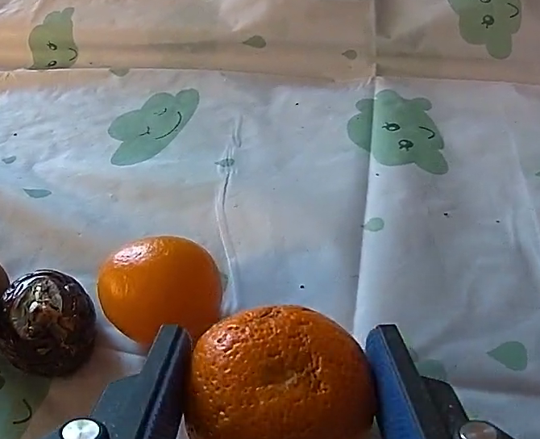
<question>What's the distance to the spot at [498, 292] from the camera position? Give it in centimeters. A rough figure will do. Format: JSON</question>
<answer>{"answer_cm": 15}</answer>
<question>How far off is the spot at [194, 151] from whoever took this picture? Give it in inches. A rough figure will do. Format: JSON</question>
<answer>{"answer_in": 9}</answer>
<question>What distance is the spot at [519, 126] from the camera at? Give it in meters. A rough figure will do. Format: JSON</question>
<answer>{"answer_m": 0.22}</answer>
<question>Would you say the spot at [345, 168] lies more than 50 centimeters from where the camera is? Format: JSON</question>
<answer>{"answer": false}</answer>
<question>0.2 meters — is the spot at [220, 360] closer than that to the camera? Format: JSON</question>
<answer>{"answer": true}</answer>
